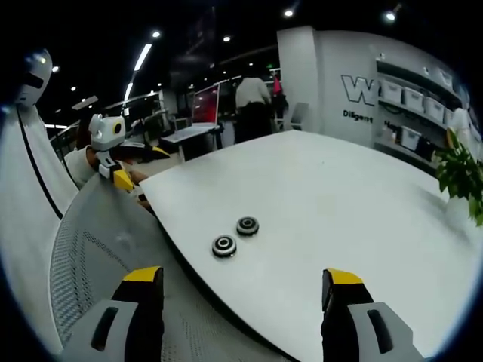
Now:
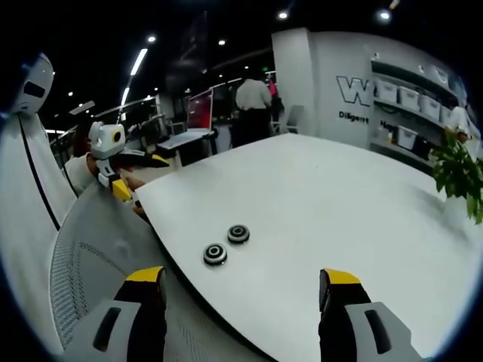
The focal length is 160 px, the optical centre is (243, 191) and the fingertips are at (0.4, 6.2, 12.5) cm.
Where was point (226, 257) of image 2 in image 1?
[235, 249]
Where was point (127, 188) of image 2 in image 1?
[129, 180]
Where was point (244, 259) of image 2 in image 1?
[253, 252]
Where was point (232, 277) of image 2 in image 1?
[241, 271]
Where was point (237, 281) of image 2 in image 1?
[247, 274]
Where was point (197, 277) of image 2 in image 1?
[205, 269]
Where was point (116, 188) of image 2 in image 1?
[117, 177]
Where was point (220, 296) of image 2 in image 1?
[230, 288]
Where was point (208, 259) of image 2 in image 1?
[217, 251]
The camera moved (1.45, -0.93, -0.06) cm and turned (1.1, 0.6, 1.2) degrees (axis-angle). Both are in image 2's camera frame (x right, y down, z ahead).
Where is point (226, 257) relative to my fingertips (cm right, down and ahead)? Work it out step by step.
In image 1: (235, 249)
Lens distortion: small
Corrected for the turn = (235, 249) rotated by (-1.1, -0.6, -1.2) degrees = (235, 253)
Parallax in x = 235 - 226 = 9 px, too small to triangulate
Depth by eye ~ 26.1 cm
Right of the camera ~ -3.1 cm
Down from the camera ~ 11.6 cm
From the fingertips = (right, down, depth) - fingertips = (-3.1, 11.6, 26.1) - (0.4, 6.2, 12.5) = (-3.5, 5.4, 13.6) cm
Between the fingers? no
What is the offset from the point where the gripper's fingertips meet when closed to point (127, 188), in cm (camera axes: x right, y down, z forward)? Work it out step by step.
In image 1: (129, 180)
Lens distortion: too large to triangulate
Depth by eye ~ 21.7 cm
Right of the camera ~ -19.6 cm
Down from the camera ~ -0.4 cm
From the fingertips = (right, down, depth) - fingertips = (-19.6, -0.4, 21.7) - (0.4, 6.2, 12.5) = (-20.0, -6.6, 9.2) cm
Between the fingers? no
